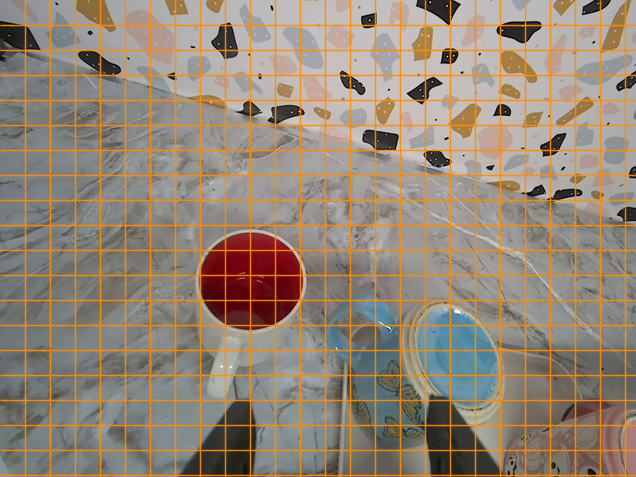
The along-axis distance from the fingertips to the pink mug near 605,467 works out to 6.6 cm.
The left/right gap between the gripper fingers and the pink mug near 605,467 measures 15.7 cm to the right.
